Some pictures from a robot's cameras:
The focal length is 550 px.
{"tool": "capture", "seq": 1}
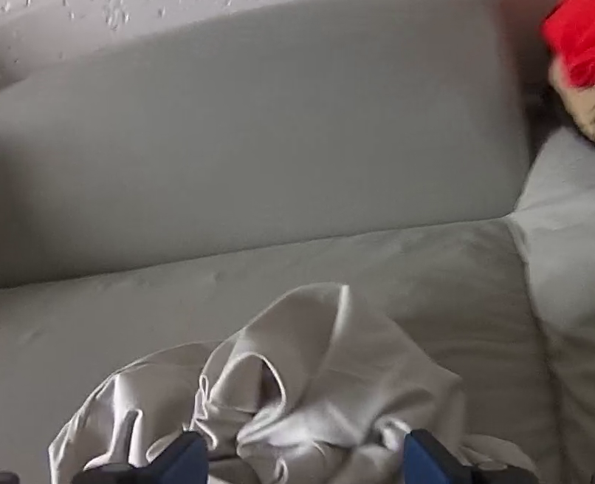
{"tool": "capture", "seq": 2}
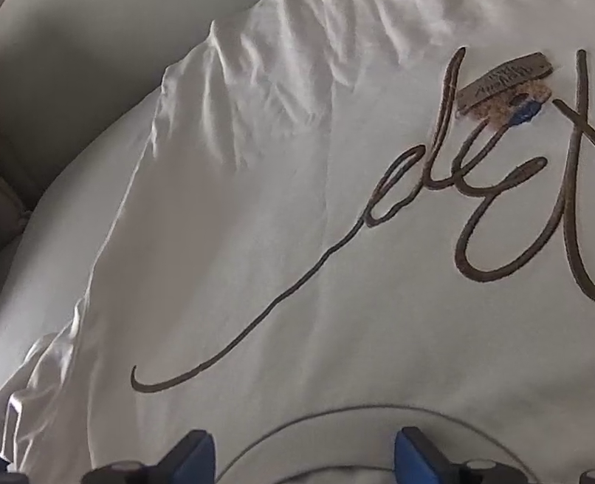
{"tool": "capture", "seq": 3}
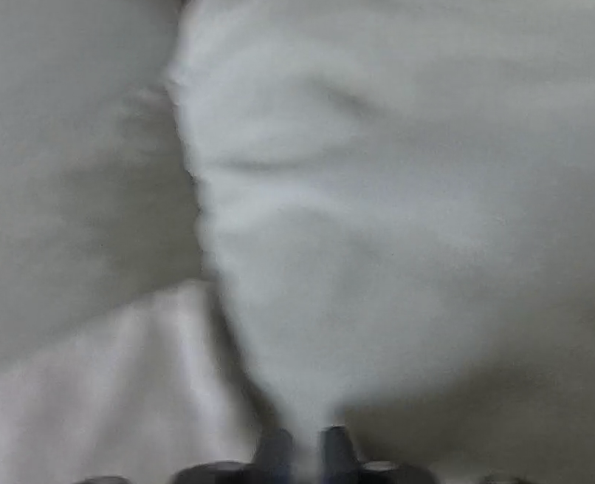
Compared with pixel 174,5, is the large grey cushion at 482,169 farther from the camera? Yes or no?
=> No.
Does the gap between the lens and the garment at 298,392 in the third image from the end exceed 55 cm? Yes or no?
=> No.
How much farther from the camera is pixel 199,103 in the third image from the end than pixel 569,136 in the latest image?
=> 42.5 cm.
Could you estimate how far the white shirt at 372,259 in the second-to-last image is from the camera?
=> About 21.6 cm.
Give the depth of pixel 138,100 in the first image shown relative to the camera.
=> About 60.4 cm.
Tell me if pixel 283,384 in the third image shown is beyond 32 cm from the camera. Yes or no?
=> No.
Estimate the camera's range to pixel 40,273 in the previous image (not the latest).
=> About 55.7 cm.
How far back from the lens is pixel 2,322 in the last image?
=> About 29.7 cm.
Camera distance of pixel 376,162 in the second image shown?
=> About 26.0 cm.
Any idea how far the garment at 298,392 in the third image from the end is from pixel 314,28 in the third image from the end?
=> About 43.0 cm.
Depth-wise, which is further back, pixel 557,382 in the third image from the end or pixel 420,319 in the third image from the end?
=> Pixel 420,319 in the third image from the end.
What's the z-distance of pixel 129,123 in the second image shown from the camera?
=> About 61.2 cm.
